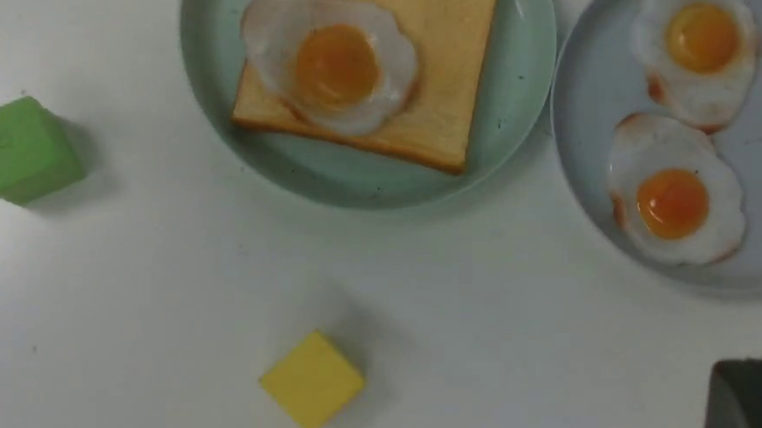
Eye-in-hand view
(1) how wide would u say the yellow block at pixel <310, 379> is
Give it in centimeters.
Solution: About 3.6 cm, judging by the image.
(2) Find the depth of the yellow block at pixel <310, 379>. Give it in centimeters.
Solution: It's 35.5 cm away.
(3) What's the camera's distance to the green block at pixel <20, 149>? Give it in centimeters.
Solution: The camera is 34.8 cm from the green block at pixel <20, 149>.
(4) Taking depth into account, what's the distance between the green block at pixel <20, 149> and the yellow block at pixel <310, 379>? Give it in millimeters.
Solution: Close to 162 mm.
